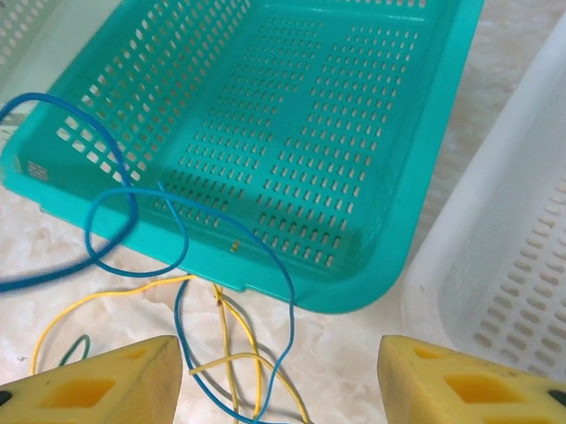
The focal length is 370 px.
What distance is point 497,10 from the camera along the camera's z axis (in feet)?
1.161

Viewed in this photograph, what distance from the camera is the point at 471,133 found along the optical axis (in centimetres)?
29.6

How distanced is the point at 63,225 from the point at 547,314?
38.8 cm

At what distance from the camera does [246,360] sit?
0.250 m

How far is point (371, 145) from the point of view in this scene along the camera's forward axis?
0.305 m

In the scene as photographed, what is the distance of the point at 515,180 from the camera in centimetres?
21.2

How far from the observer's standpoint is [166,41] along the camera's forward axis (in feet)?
1.049

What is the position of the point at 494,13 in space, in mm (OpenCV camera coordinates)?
(204, -192, 353)

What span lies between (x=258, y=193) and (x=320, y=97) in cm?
11.2

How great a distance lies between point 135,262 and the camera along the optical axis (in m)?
0.302

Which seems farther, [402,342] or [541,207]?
[541,207]

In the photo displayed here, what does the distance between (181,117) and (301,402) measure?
0.267 m

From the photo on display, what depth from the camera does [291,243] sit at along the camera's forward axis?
0.917 ft

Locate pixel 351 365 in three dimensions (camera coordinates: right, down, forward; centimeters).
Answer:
(4.5, 10.0, 23.6)

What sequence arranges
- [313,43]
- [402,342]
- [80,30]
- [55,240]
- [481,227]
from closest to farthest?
[402,342] < [481,227] < [55,240] < [313,43] < [80,30]

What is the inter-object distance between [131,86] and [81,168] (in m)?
0.079

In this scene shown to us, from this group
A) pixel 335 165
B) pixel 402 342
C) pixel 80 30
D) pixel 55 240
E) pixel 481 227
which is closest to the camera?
pixel 402 342

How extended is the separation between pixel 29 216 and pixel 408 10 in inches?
16.59

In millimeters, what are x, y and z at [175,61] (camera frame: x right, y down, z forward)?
(-99, -138, 333)

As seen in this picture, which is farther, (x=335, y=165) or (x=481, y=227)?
(x=335, y=165)

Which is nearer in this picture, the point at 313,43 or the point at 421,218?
the point at 421,218

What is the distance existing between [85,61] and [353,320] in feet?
0.880

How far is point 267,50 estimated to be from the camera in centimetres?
38.3
